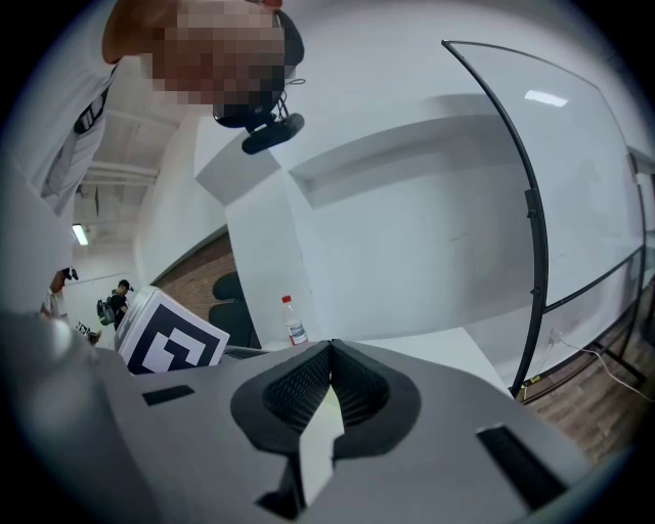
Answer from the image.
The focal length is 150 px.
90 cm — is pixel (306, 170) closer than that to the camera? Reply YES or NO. YES
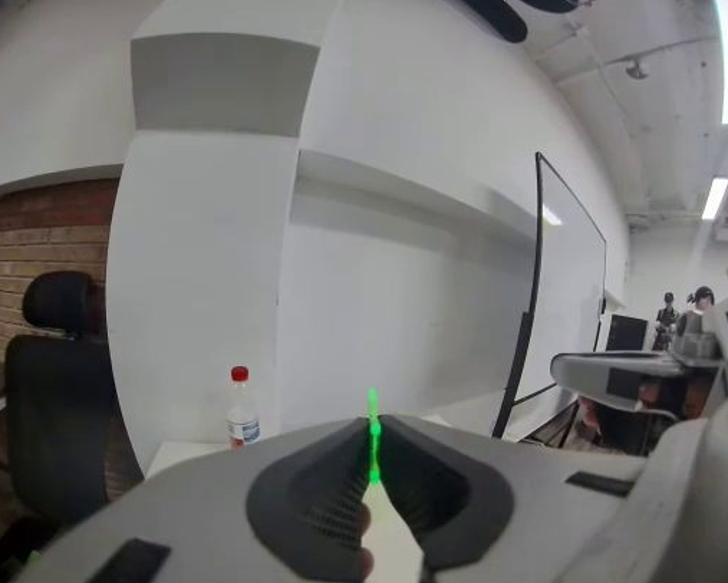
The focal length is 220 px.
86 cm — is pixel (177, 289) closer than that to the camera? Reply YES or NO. YES
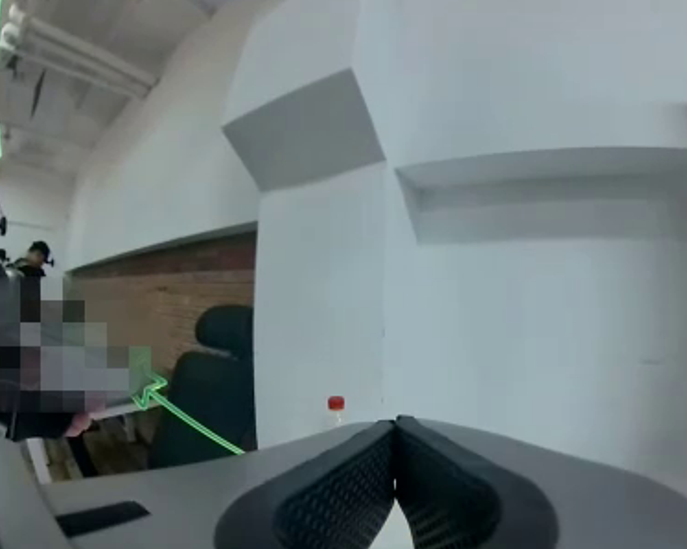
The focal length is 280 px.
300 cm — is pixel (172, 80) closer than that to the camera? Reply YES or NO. YES
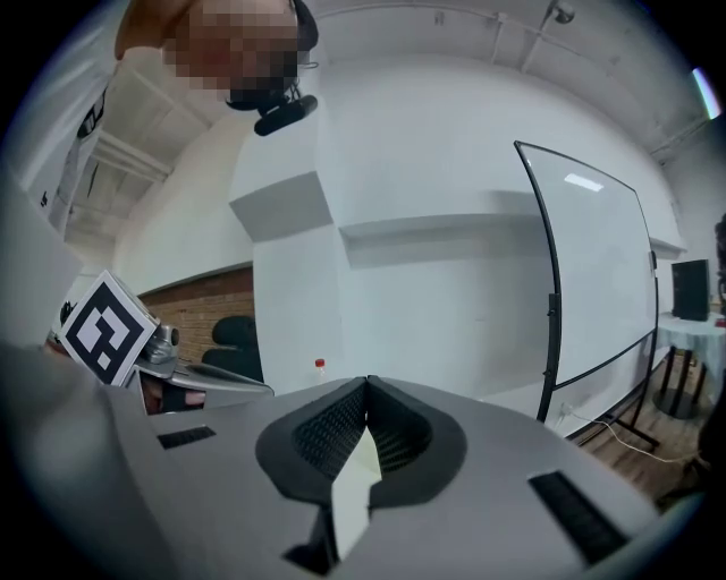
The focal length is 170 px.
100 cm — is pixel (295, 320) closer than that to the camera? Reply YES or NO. YES
